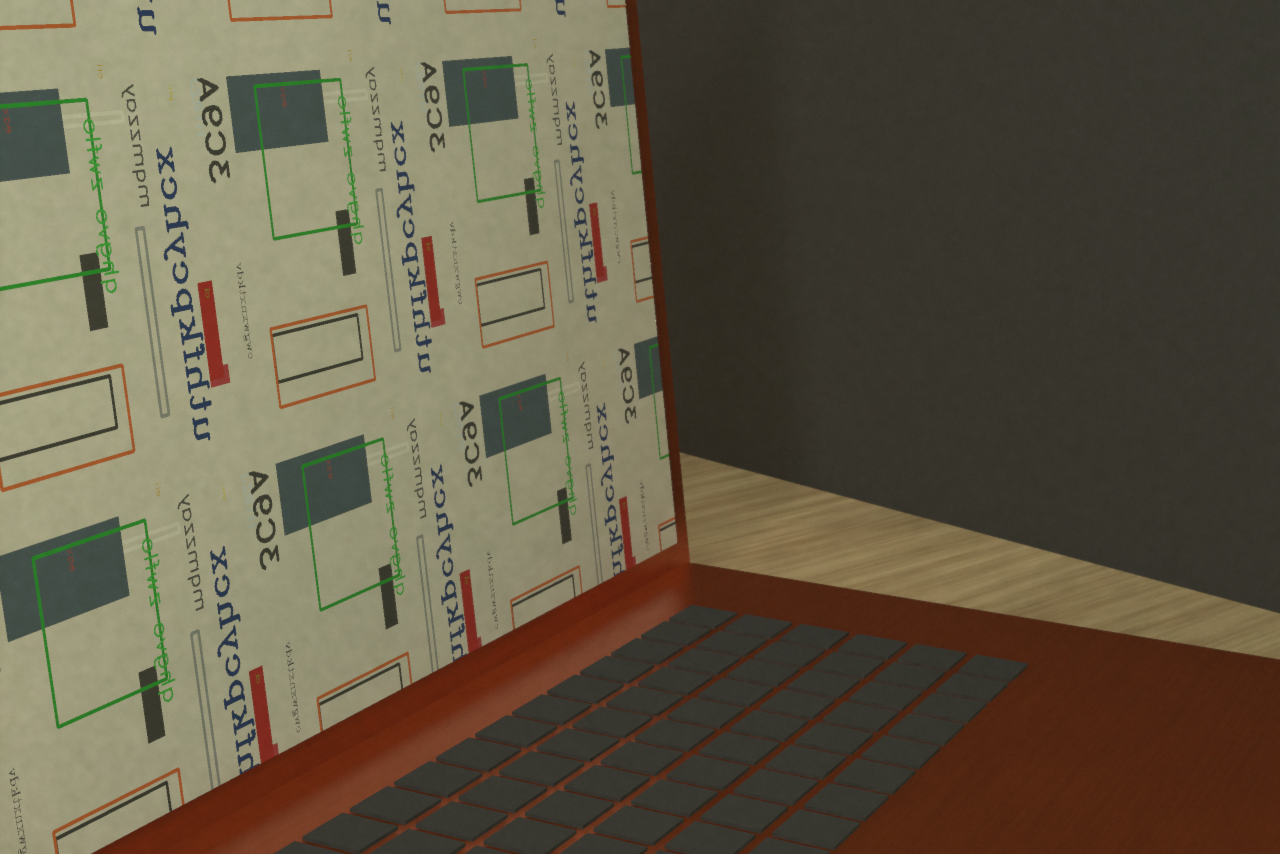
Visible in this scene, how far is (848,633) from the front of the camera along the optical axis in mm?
645

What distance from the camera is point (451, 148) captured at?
23.29 inches

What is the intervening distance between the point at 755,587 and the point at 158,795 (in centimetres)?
25.9

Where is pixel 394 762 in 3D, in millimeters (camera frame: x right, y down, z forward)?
(-63, 86, 539)

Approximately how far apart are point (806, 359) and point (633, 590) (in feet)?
0.677

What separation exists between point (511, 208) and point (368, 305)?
0.260ft

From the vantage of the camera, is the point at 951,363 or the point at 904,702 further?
the point at 951,363

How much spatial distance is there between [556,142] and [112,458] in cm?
21.8

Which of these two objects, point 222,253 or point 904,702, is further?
point 904,702

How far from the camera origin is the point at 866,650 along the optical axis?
24.75 inches

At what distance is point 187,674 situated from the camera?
491 millimetres

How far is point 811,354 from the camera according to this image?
85.9cm

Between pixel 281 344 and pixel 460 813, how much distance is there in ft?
0.407

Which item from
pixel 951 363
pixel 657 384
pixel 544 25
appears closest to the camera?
pixel 544 25

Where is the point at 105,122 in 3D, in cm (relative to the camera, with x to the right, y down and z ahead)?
(-11.9, -6.8, 46.8)

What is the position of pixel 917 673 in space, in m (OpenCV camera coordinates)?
(0.081, 0.072, 0.609)

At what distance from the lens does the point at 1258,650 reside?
2.215ft

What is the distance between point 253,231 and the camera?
0.514m

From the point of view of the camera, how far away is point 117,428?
0.471 meters

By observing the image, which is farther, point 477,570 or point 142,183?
point 477,570

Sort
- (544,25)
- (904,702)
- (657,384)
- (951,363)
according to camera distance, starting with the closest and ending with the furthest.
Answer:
(904,702), (544,25), (657,384), (951,363)

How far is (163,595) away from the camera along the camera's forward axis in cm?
48.4

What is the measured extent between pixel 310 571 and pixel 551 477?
0.122m
